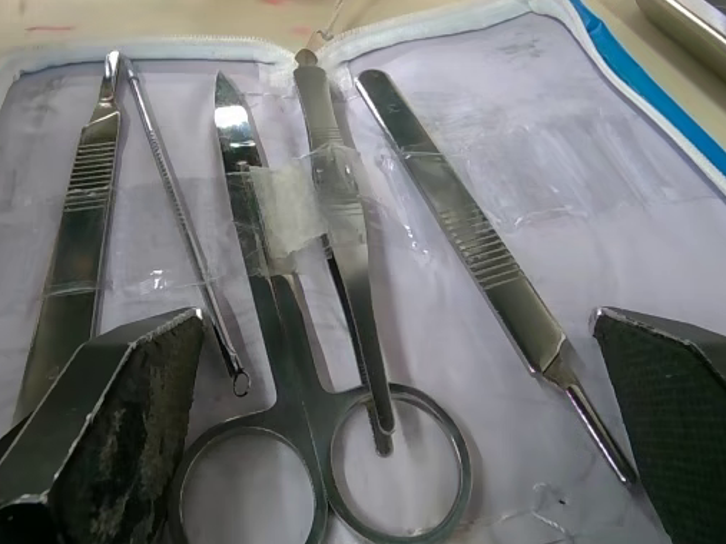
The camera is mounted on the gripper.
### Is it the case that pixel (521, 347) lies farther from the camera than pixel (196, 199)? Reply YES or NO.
NO.

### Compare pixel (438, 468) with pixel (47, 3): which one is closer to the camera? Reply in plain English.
Pixel (438, 468) is the nearer one.

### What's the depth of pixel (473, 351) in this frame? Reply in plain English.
Somewhere near 103 millimetres.

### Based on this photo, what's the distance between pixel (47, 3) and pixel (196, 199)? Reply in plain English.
145 millimetres or so.

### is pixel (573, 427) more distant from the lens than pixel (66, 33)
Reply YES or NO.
NO.

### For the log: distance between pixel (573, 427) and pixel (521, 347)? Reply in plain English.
About 16 millimetres.

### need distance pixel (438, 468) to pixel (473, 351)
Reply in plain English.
I'd say 23 millimetres.

